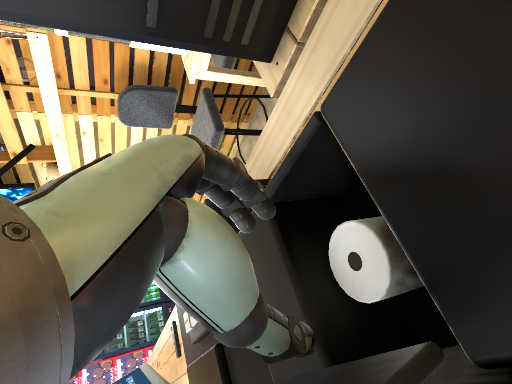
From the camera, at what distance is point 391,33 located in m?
0.14

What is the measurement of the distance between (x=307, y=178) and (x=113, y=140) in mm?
2550

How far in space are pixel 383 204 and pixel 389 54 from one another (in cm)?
7.5

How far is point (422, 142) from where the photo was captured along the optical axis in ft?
0.44

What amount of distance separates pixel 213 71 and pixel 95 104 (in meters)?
1.39

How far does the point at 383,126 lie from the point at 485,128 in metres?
0.05

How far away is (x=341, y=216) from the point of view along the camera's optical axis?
0.963 ft

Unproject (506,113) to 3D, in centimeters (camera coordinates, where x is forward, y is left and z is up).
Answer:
(10.6, -8.9, 2.8)

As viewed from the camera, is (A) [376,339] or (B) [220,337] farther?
(A) [376,339]

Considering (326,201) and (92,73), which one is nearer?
(326,201)

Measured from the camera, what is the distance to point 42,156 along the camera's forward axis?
7.139ft

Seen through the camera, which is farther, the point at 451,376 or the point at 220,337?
the point at 451,376

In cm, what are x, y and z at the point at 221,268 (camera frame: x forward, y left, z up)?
(9.2, 1.1, -2.4)

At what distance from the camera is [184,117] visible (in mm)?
2435

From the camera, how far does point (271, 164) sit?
0.55 m

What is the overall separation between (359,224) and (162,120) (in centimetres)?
205.2

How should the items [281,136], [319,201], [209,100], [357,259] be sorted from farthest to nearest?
[209,100] → [281,136] → [319,201] → [357,259]

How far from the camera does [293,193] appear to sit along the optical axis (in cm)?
26.8

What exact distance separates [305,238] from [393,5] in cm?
17.8

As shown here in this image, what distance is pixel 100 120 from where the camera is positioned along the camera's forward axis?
2.21m

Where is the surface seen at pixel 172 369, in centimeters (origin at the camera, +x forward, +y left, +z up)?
(160.6, 45.1, -95.8)

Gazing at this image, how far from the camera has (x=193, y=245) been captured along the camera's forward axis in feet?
0.28

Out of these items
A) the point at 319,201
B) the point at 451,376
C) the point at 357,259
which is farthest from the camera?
the point at 319,201
